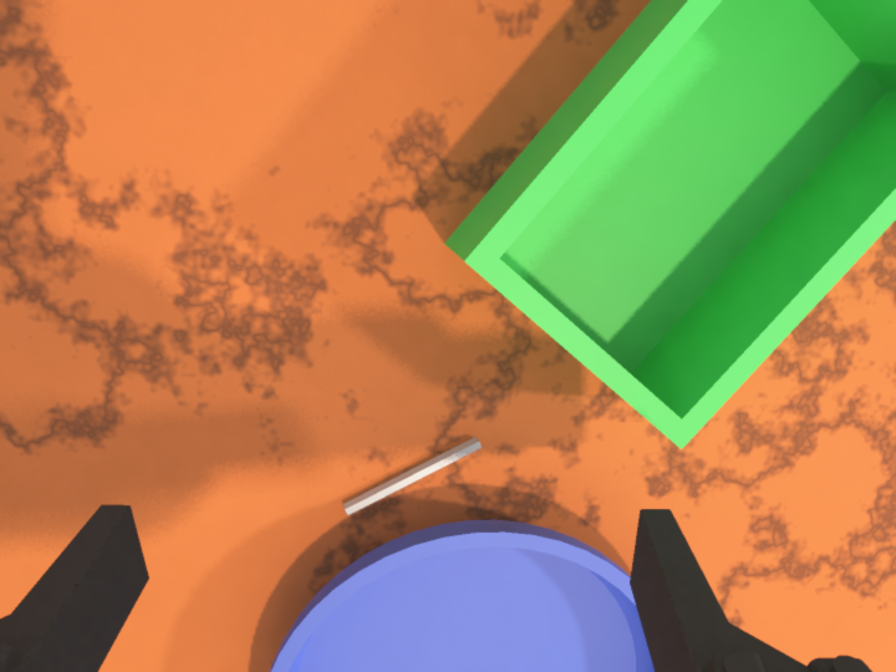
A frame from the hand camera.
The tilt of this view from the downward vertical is 15 deg.
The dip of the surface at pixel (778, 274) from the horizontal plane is 90 deg.
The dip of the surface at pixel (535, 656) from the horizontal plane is 0 deg.
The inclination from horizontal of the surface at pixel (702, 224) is 0 deg.
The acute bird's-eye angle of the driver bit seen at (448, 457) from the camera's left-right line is 26 deg.
